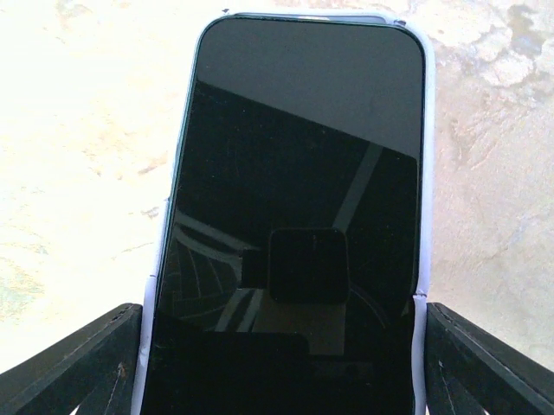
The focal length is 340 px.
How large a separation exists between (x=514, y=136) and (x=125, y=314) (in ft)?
0.877

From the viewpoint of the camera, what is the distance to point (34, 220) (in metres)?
0.199

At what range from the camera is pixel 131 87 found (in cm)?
22.3

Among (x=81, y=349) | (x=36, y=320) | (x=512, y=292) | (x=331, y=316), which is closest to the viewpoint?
(x=81, y=349)

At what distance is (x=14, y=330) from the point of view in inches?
7.25

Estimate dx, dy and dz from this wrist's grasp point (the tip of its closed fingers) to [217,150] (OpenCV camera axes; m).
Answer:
(-0.018, -0.049, 0.002)

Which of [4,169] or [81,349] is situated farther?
[4,169]

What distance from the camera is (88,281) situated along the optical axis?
193 mm

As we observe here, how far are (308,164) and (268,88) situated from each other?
26 millimetres

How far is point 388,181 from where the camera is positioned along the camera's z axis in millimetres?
95

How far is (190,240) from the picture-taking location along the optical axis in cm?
9.3

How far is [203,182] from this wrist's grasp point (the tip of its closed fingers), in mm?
45

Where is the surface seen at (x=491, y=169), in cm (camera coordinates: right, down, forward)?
(14.6, -2.5, 23.0)

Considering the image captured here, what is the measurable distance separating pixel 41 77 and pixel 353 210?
9.18 inches

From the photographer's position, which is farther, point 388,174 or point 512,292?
point 512,292

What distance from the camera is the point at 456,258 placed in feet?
0.699

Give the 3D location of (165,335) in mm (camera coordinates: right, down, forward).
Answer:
(-29, 34, 88)

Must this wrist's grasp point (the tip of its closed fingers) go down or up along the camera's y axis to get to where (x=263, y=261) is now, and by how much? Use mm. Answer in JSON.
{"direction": "up", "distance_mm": 18}

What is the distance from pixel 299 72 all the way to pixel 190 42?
0.548 feet

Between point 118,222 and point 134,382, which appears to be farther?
point 118,222

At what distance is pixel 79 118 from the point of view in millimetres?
216

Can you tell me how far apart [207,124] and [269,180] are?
25 mm

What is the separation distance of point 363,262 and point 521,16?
29.0 cm

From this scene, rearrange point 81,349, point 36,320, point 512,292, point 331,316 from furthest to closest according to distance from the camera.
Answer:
1. point 512,292
2. point 36,320
3. point 331,316
4. point 81,349

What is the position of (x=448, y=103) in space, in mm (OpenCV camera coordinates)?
(122, -73, 239)

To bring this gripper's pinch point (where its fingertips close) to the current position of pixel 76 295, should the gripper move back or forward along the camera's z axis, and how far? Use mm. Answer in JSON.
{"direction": "forward", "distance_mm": 95}

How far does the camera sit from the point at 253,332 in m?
0.089
